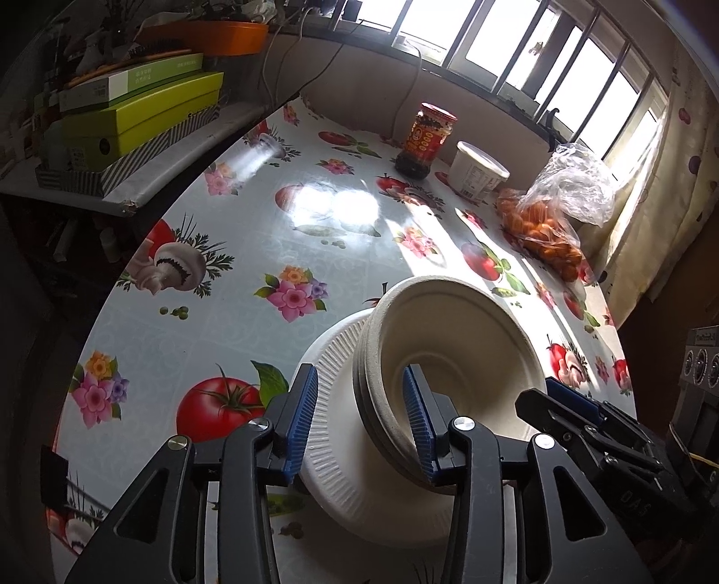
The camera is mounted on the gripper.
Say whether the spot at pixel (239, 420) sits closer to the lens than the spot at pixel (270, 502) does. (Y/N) N
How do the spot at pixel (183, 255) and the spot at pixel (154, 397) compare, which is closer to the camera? the spot at pixel (154, 397)
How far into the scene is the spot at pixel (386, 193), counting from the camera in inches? 15.0 inches
